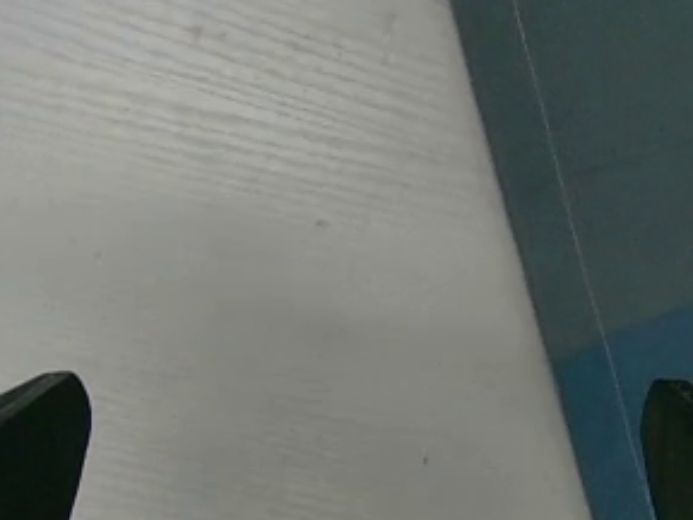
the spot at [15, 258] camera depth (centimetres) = 31
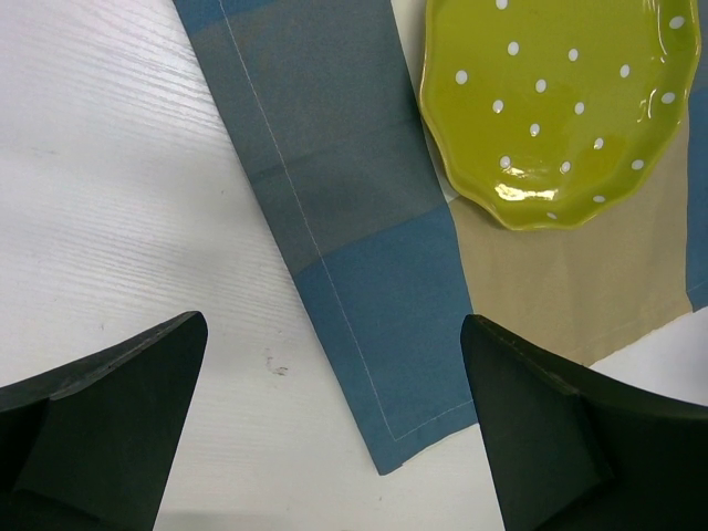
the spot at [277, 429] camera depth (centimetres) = 29
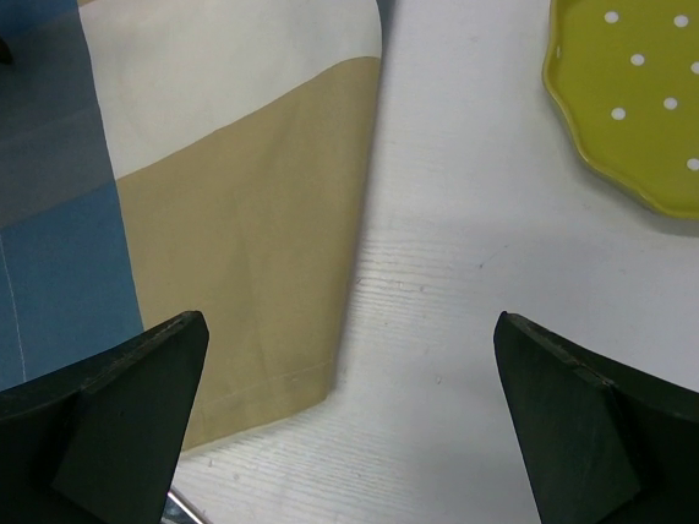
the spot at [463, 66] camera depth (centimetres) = 29
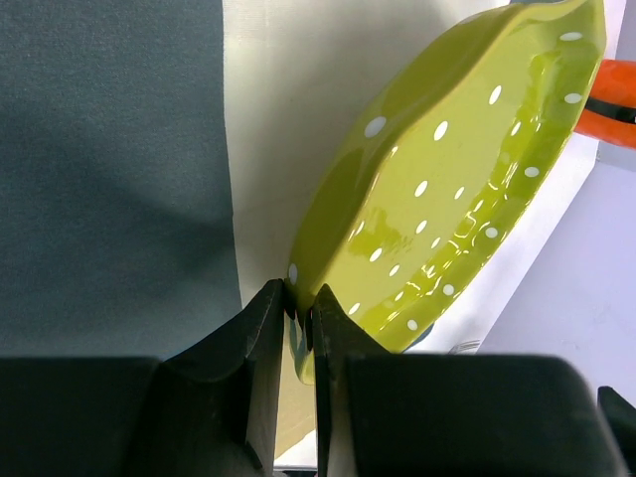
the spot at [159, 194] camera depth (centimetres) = 13
